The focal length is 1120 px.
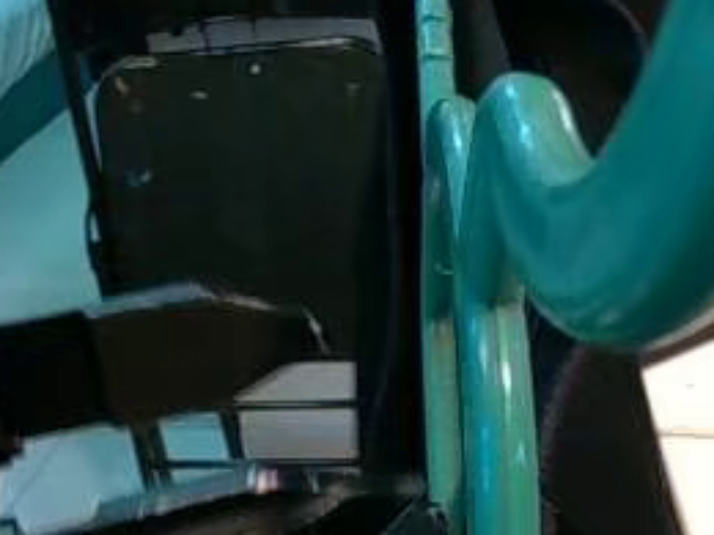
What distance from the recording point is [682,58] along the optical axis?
59 millimetres

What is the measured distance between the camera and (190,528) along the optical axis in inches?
6.11

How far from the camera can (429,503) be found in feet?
0.293

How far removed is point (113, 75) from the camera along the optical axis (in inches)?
43.20

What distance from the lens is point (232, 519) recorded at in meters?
0.155

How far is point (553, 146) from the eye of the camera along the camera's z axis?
71mm

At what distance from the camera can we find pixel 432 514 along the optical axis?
3.41 inches

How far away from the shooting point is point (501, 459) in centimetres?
7.8

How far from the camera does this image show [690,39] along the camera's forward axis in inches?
2.31
